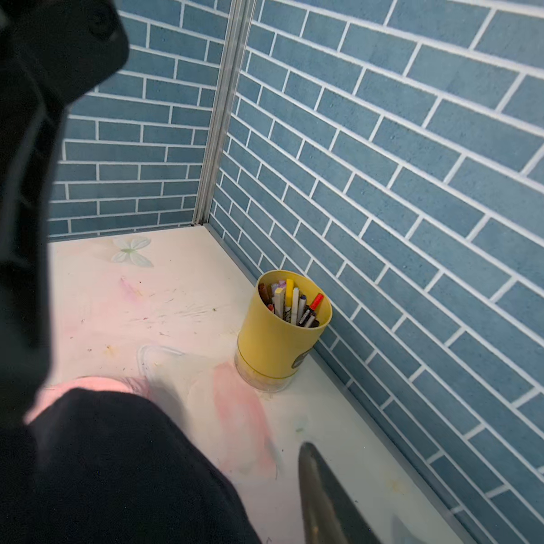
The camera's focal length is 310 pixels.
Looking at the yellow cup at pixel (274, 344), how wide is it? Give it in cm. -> The yellow cup at pixel (274, 344) is roughly 10.1 centimeters across.
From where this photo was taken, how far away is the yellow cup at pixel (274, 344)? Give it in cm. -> Looking through the camera, the yellow cup at pixel (274, 344) is about 43.3 centimeters away.
